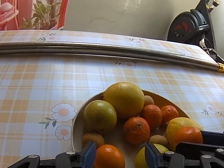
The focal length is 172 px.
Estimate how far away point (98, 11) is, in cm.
129.3
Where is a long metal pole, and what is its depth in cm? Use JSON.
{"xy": [100, 48], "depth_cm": 38.3}
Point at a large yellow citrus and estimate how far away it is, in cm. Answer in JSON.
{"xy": [124, 100], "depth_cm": 24.1}
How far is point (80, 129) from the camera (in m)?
0.219
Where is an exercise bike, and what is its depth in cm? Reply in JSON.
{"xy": [192, 25], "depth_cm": 115.6}
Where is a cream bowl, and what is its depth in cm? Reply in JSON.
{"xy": [75, 131], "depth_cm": 21.1}
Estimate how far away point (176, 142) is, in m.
0.182
